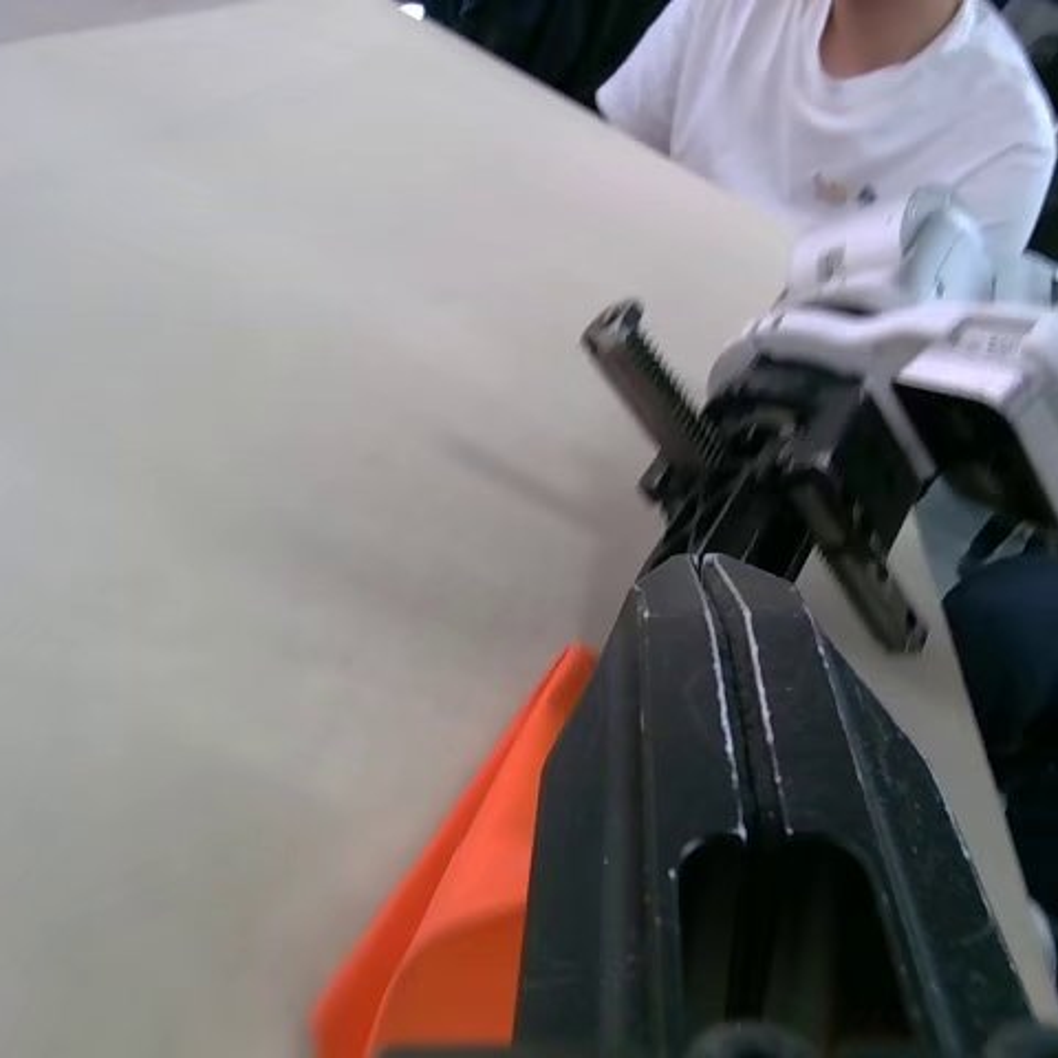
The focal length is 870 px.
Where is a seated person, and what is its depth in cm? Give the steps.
Location: (834, 109)
Edge pixels: (612, 78), (1056, 132)
Size in the image = √((1056 − 612)² + (132 − 78)²) = 447 px
Real size ≈ 46.0 cm
Distance from the camera = focal length × real size ÷ size in the image = 870 × 46.0 ÷ 447 = 89.5 cm
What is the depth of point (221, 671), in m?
0.158
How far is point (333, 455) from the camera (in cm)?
21.4
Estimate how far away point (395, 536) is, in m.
0.203
